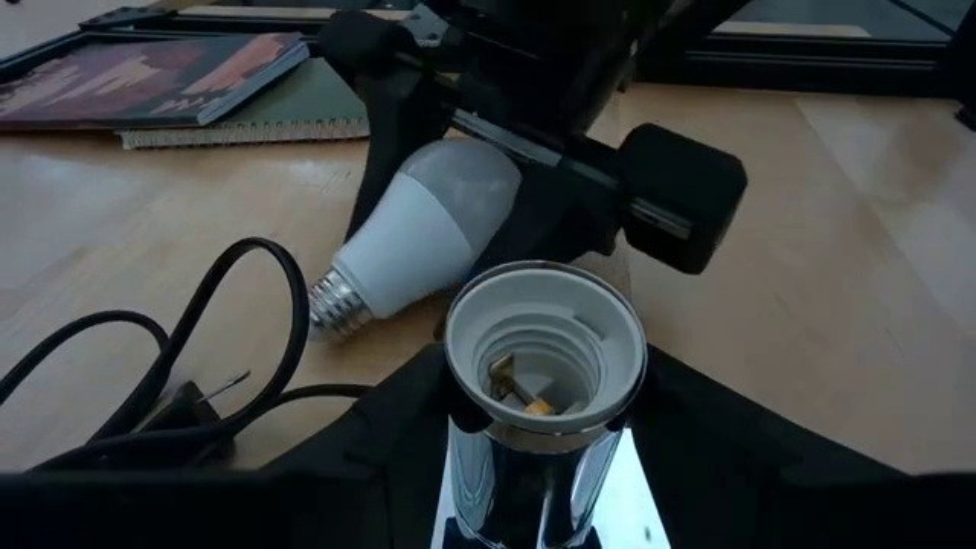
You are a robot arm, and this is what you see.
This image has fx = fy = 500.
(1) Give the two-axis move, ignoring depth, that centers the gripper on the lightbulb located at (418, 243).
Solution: Left: 3.5 centimetres and up: 0.9 centimetres
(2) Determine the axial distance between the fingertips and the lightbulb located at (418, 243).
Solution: Roughly 6.5 centimetres
